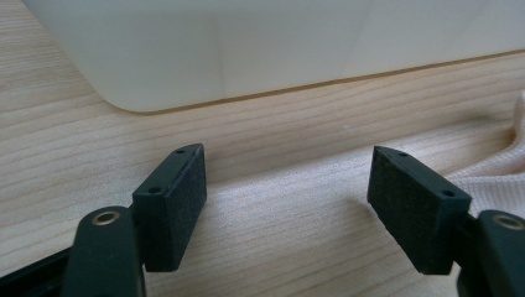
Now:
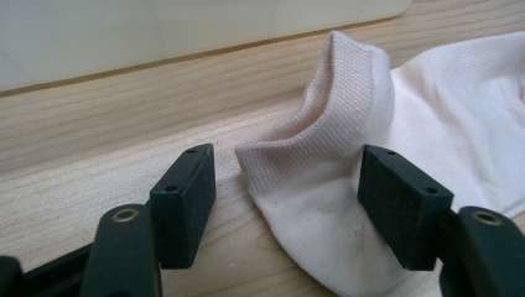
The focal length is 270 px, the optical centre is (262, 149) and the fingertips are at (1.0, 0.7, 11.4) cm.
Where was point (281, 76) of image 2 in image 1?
[448, 104]
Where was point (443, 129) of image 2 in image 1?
out of view
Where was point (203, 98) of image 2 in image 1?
[376, 122]
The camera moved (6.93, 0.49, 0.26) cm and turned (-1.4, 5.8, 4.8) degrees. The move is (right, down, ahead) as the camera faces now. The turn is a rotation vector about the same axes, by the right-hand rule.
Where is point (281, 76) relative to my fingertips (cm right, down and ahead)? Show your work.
Match in image 1: (448, 104)
Lens distortion: small
Corrected for the turn = (448, 104) rotated by (1.4, -5.8, -4.8) degrees = (407, 87)
Disparity in x = 407 - 281 = 126 px
Pixels from centre = 407 - 262 = 145 px
Depth = (focal length * move right - pixels from centre * move ahead) / disparity = (270 * 6.93 - 145 * 0.26) / 126 = (1871.1 - 37.7) / 126 = 1833.4 / 126 = 14.6 cm
Right of the camera = (x - centre x) * depth / focal length = (281 - 262) * 14.6 / 270 = 1.0 cm
Down from the camera = (y - centre y) * depth / focal length = (76 - 149) * 14.6 / 270 = -3.9 cm
Offset = (right, down, depth) - fingertips = (1.0, -3.9, 14.6) - (1.0, 0.7, 11.4) = (0.0, -4.6, 3.2) cm
If I closed now, would that point be between the fingertips? no
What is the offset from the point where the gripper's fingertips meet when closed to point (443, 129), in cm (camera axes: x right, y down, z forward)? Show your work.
Match in image 1: out of view, so can't triangulate
Depth by eye ≈ 13.0 cm
Right of the camera = (x - centre x) * depth / focal length = (443 - 262) * 13.0 / 270 = 8.7 cm
Down from the camera = (y - centre y) * depth / focal length = (129 - 149) * 13.0 / 270 = -1.0 cm
Offset = (right, down, depth) - fingertips = (8.7, -1.0, 13.0) - (1.0, 0.7, 11.4) = (7.7, -1.7, 1.6) cm
If I closed now, would that point be between the fingertips? no
